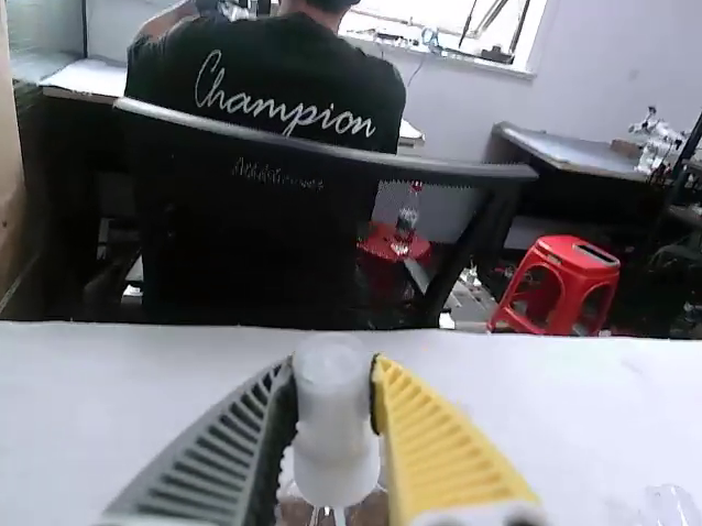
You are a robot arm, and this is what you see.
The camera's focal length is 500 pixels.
1. What's the depth of the point at (214, 249) in this frame? (Unit: cm) Tell me briefly.
63.7 cm or so.
2. What's farther from the viewpoint: the point at (693, 28) or the point at (394, 116)? Tell me briefly.
The point at (693, 28).
3. At what distance from the camera does the point at (15, 198) appear? (Unit: cm) Tell me briefly.
117.2 cm.
4. is the point at (656, 287) further away than 300 cm from cam
Write 1 for yes and 0 for no.
0
5. the depth at the point at (469, 22)? (Unit: cm) Tell me briefly.
Close to 205.2 cm.
